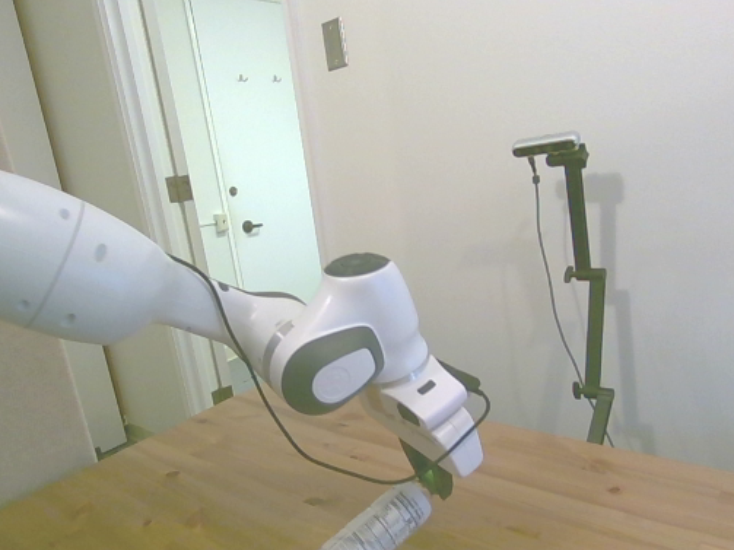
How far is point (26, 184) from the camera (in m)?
0.418
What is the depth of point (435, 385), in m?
0.616
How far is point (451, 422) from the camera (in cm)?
60.8
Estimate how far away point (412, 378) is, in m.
0.620
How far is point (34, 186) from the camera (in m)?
0.422
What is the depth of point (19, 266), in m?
0.399
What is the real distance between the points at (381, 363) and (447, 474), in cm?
22.0
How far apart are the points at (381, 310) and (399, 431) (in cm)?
19.9
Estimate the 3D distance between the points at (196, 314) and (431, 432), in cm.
27.4
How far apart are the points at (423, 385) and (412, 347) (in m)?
0.043
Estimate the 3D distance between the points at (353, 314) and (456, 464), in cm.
19.8
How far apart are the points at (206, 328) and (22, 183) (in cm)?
23.6
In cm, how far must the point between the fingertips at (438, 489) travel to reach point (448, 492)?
2.1
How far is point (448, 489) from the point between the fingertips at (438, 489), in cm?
2.4
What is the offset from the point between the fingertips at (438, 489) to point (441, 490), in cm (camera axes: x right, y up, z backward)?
0.0, 0.8, 3.1
